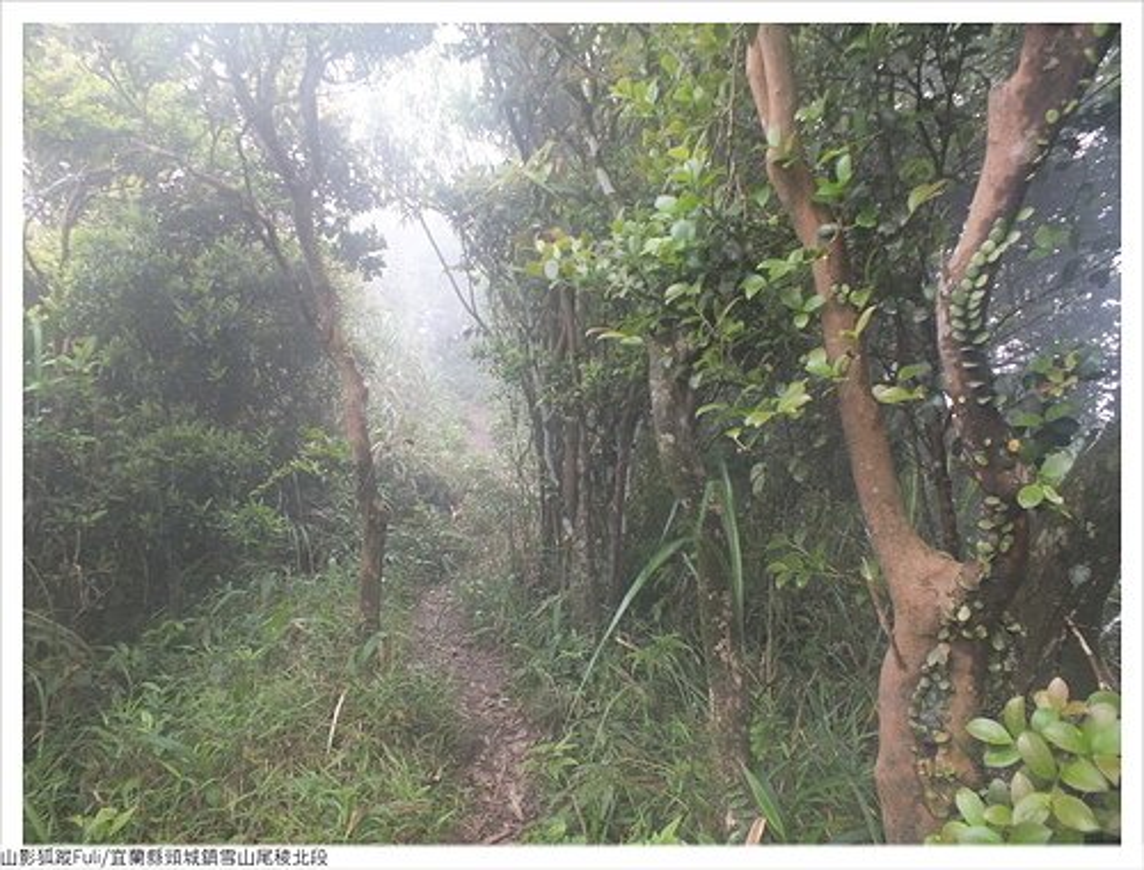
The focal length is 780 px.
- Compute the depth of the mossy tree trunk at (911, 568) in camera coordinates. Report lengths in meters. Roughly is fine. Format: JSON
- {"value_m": 1.8}
